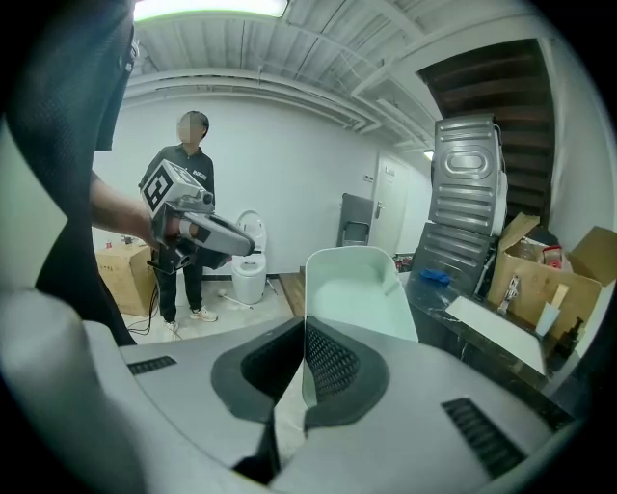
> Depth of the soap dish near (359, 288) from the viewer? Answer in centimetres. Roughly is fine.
About 14 centimetres
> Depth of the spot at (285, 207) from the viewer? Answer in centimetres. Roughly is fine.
About 195 centimetres
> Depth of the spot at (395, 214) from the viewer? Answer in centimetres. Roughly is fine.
About 281 centimetres
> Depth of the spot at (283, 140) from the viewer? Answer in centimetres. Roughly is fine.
About 169 centimetres
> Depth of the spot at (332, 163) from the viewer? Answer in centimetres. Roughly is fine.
About 203 centimetres
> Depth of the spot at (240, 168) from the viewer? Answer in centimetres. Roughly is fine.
About 160 centimetres
